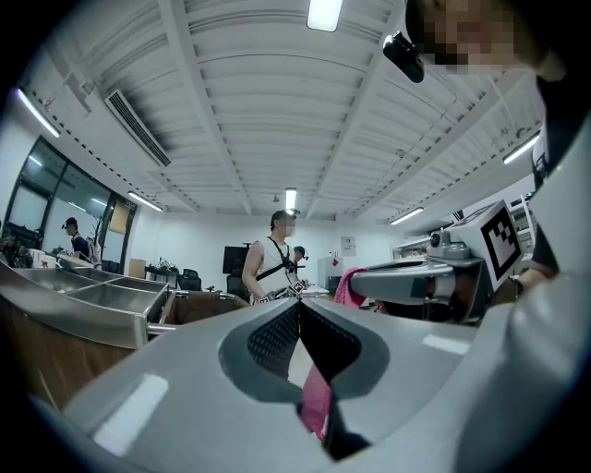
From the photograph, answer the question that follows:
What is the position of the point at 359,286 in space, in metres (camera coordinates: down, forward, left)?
(0.059, 0.135, -0.068)

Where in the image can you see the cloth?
[317,400]

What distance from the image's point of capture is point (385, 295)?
10.9 centimetres

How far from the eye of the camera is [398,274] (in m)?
0.10

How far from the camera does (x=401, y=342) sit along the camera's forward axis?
4.3 centimetres

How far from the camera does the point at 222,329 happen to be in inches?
2.26

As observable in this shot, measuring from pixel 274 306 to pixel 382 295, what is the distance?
3.90 inches

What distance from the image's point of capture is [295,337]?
0.309 feet

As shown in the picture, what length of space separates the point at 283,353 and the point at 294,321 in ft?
0.08

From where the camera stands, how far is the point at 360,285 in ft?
0.44

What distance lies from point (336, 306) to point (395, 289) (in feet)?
0.19

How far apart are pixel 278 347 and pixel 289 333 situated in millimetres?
15

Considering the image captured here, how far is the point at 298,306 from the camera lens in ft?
0.33

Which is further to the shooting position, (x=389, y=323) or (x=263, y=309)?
(x=263, y=309)

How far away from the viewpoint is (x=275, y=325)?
7.4 centimetres

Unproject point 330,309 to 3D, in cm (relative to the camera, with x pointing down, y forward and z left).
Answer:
(5.2, 8.5, -2.3)

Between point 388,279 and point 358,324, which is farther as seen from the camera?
point 388,279
